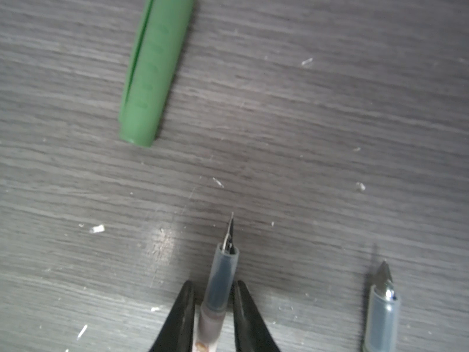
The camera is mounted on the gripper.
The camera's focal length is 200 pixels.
Question: What's the spacing between the jaw tips and the green cap at (147, 76)? [cm]
Answer: 9.1

Question: Relative to the gripper, where exactly is the pink pen at (220, 289): left/right, above/below, ahead/behind? [cm]
Answer: right: 0.4, up: 0.6, back: 0.4

